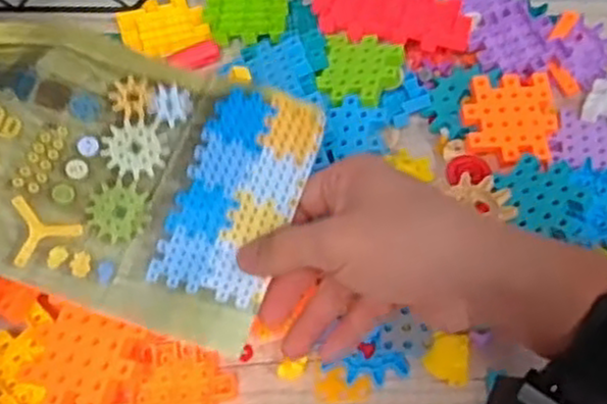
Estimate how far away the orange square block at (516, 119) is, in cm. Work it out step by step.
Opposite edges: (460, 116), (559, 116)
Real span: about 7.4 cm
Span in pixels = 559 - 460 = 99 px
Focal length: about 750 px
Distance = focal length * real span / span in pixels = 750 * 7.4 / 99 = 56.1 cm
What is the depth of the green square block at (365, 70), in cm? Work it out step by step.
Opposite edges: (317, 76), (403, 75)
Real span: about 6.7 cm
Span in pixels = sqrt((403 - 317)^2 + (76 - 75)^2) = 86 px
Distance = focal length * real span / span in pixels = 750 * 6.7 / 86 = 58.4 cm
